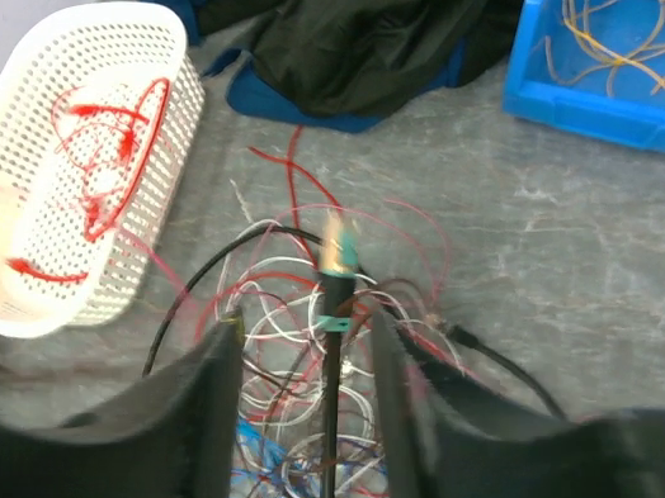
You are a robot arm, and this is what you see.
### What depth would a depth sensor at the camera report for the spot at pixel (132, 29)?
approximately 54.0 centimeters

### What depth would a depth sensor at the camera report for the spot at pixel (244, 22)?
approximately 57.8 centimeters

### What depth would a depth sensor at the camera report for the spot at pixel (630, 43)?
approximately 43.0 centimeters

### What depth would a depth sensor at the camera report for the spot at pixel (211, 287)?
approximately 47.7 centimeters

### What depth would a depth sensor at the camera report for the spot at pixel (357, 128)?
approximately 47.4 centimeters

